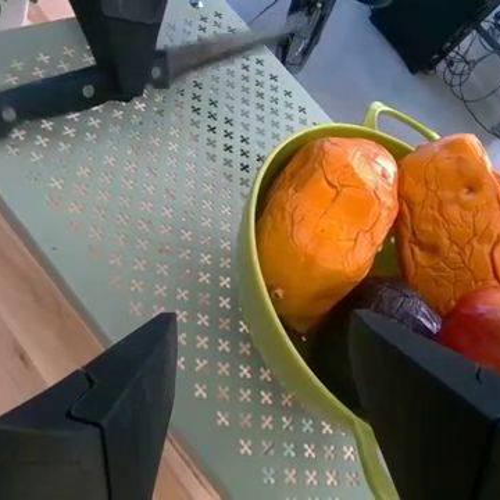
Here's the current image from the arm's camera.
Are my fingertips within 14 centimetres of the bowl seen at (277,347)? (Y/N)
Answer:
Y
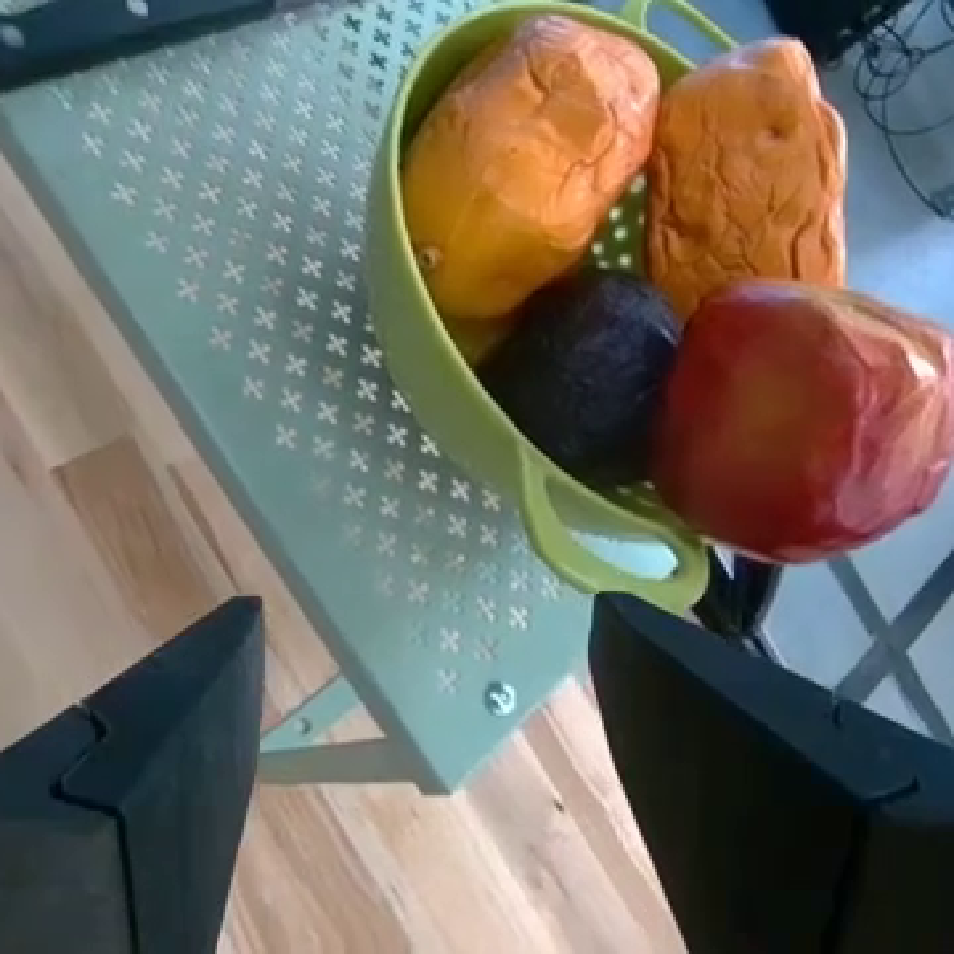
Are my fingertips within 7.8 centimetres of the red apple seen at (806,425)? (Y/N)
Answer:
N
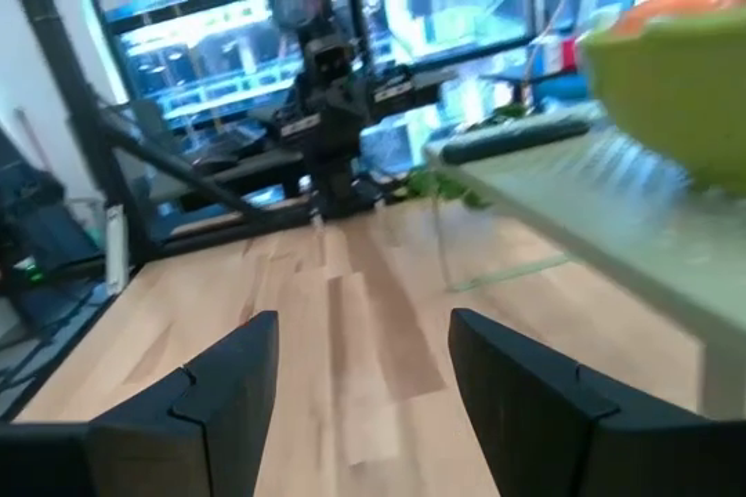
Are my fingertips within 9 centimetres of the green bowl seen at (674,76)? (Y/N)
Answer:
N
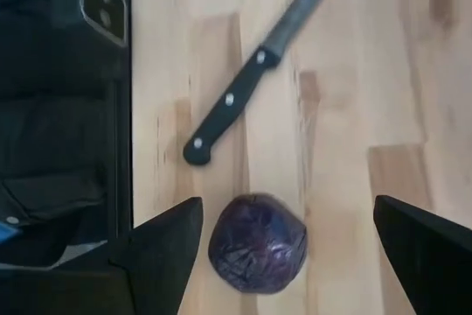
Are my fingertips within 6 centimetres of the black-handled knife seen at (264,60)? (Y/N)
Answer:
N
